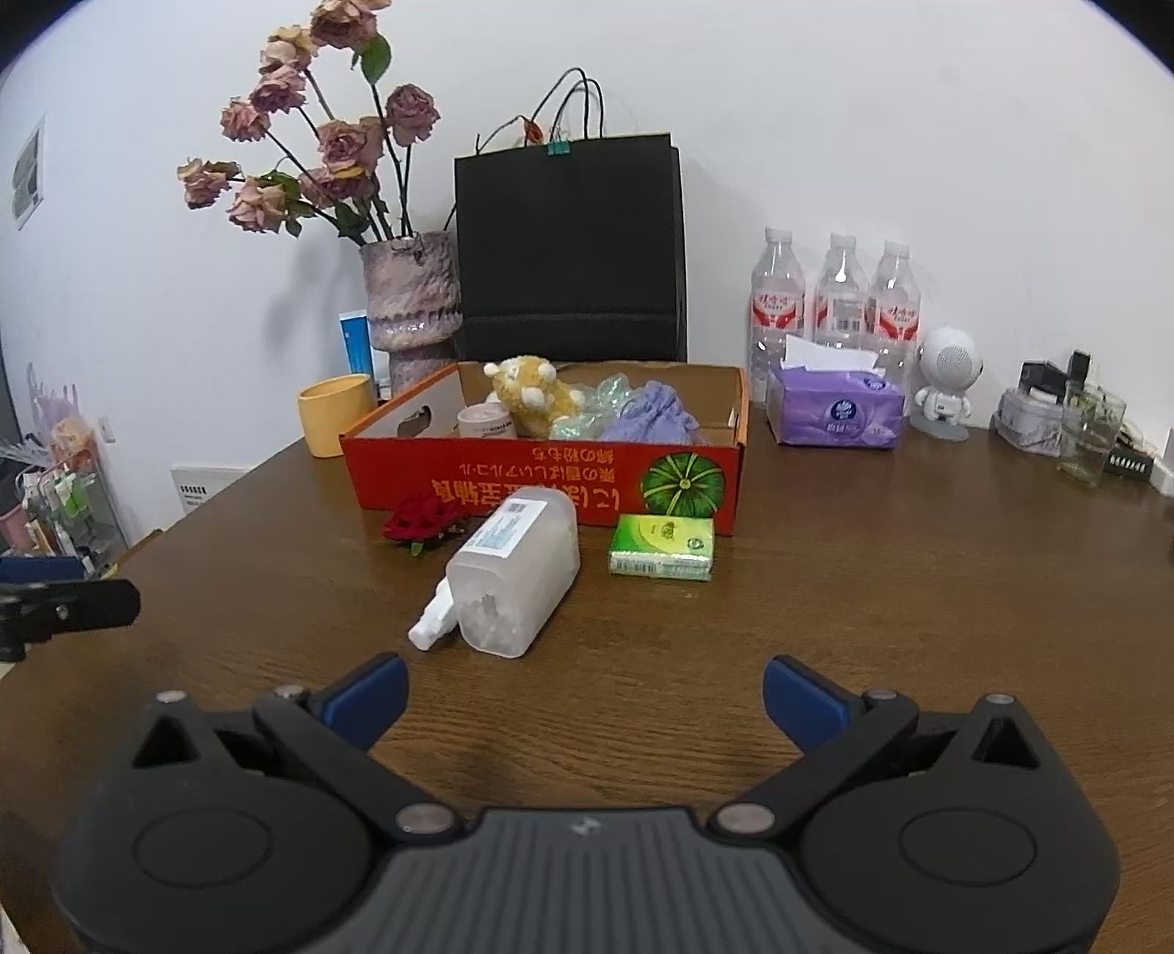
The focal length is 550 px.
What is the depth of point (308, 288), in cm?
76.7
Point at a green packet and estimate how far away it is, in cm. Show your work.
Pixel: (662, 556)
Opposite edges: (610, 542), (713, 550)
Span in pixels = √((713 - 610)² + (550 - 542)²) = 103 px
Real span ≈ 6.7 cm
Depth = focal length · real span / span in pixels = 550 · 6.7 / 103 = 35.8 cm
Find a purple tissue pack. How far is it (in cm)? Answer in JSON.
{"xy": [837, 419], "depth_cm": 50.5}
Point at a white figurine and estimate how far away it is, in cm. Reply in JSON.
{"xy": [947, 382], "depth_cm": 52.8}
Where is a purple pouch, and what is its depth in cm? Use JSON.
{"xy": [654, 419], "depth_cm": 48.7}
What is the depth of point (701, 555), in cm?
33.9
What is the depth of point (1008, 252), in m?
0.47
